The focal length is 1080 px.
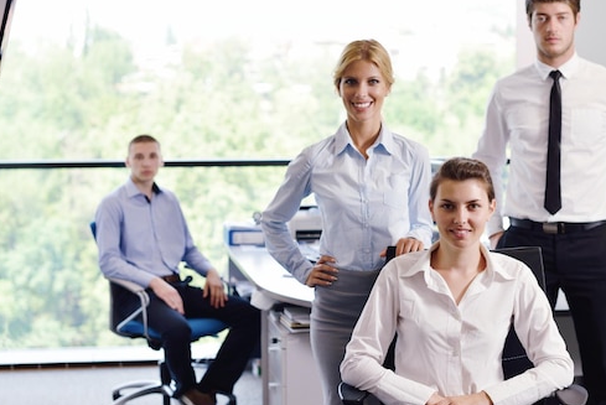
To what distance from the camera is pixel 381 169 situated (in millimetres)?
3139

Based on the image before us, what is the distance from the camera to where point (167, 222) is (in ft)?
16.6

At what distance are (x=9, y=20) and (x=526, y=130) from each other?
1728 mm

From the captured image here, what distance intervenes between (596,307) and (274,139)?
292cm

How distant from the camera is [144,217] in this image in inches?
196

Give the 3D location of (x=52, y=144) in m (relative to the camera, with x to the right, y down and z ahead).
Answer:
(-1.36, -0.32, 5.88)

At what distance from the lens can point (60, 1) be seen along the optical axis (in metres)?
5.83

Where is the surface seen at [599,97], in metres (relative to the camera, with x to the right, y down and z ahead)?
(0.94, -0.34, 3.45)

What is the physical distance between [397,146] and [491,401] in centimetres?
85

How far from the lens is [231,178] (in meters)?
6.04

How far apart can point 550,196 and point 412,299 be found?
0.82 metres

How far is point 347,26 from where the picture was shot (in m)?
6.11

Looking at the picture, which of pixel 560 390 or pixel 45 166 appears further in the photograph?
pixel 45 166

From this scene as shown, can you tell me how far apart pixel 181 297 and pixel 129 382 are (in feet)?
2.56

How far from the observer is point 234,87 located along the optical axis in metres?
6.01

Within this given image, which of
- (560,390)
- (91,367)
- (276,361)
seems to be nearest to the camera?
(560,390)

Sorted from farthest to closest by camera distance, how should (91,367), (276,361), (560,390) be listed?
1. (91,367)
2. (276,361)
3. (560,390)

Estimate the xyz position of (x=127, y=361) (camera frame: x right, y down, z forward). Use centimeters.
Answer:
(-95, 86, 585)

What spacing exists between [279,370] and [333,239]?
1.14 m

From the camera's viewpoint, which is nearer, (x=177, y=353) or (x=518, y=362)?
(x=518, y=362)

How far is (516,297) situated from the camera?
2836 millimetres

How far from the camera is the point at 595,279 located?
340cm

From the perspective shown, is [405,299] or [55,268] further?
[55,268]
